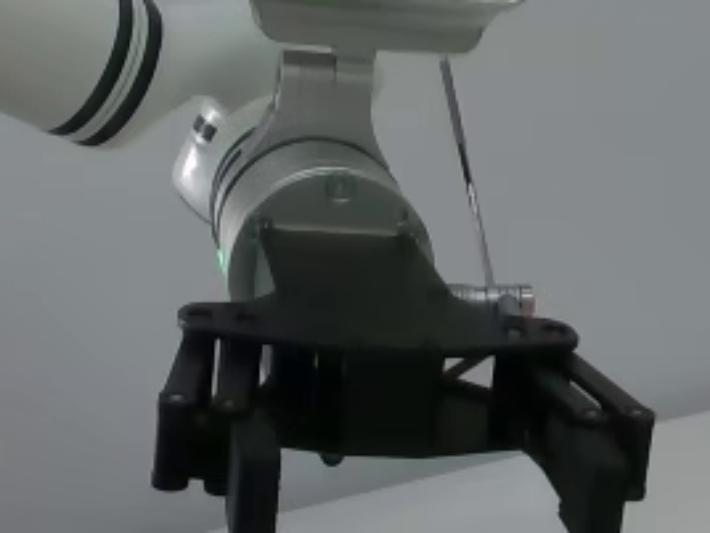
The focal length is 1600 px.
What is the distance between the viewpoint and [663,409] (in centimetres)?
87.2

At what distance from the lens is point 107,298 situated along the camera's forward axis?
0.843 meters

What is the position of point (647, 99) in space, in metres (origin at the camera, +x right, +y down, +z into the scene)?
(0.157, -0.089, 0.849)

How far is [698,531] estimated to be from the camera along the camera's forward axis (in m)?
0.684

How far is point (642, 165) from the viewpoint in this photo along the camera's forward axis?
854 mm

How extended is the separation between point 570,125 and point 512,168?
0.039m

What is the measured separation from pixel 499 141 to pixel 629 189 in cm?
7.5

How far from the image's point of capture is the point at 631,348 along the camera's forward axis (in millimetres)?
867

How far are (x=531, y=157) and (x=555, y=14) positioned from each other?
7.7 cm

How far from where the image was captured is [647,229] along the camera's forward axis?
0.859 metres

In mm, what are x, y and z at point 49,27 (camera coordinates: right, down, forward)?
(-99, -77, 516)

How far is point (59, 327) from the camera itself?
844 millimetres

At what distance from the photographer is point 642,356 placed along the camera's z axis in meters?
0.868

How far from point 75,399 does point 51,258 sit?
0.075m

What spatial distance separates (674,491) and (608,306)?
14.9cm

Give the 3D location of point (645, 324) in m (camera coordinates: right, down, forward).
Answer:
(0.157, 0.031, 0.866)

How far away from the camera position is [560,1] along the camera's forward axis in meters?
0.840
